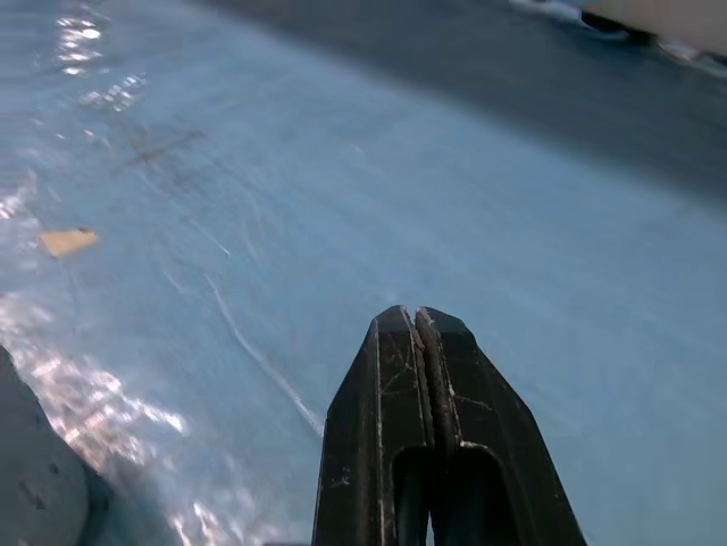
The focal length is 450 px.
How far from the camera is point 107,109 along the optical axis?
0.35m

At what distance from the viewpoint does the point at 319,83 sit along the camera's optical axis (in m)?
0.37

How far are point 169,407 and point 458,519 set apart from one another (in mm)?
149

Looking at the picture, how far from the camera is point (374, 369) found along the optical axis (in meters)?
0.07

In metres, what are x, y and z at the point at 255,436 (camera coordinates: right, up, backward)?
(-0.040, -0.062, -0.172)

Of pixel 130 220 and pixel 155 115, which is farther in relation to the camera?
pixel 155 115

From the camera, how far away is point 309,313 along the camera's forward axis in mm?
210

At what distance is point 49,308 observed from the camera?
21.6 cm

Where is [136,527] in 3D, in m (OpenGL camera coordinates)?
(-0.076, -0.087, -0.152)

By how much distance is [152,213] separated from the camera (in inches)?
10.37

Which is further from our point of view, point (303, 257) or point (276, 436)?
point (303, 257)

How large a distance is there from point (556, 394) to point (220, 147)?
257 mm

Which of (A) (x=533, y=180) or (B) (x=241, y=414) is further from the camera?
(A) (x=533, y=180)

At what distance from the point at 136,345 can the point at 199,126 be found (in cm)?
19.3

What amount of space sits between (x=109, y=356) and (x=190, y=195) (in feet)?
0.38

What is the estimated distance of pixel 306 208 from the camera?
0.26 meters

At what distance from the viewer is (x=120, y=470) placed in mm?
165

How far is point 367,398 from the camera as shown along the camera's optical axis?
69 mm

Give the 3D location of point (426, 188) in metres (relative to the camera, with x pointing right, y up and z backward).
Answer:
(0.041, 0.052, -0.271)

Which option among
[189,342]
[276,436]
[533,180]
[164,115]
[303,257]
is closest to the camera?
[276,436]

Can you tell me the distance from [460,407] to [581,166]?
0.869ft

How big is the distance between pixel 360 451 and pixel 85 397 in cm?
16.9

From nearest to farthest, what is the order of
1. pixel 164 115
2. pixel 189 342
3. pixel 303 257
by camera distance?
pixel 189 342
pixel 303 257
pixel 164 115
